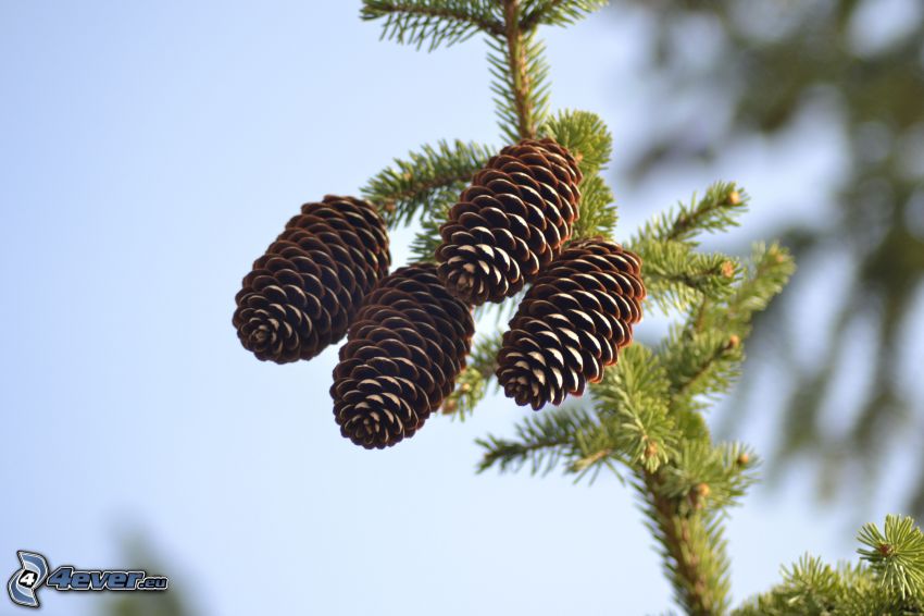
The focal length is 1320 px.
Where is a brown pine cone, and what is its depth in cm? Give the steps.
Location: (400, 357)
Opposite edges: (359, 444), (435, 266)
Apparent size = sqrt((435 - 359)^2 + (444 - 266)^2) = 194 px
Physical size: about 7.7 cm
Depth = focal length * physical size / apparent size = 1320 * 7.7 / 194 = 52.4 cm
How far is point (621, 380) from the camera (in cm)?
56.7
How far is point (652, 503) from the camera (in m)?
0.60
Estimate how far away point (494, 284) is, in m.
0.51
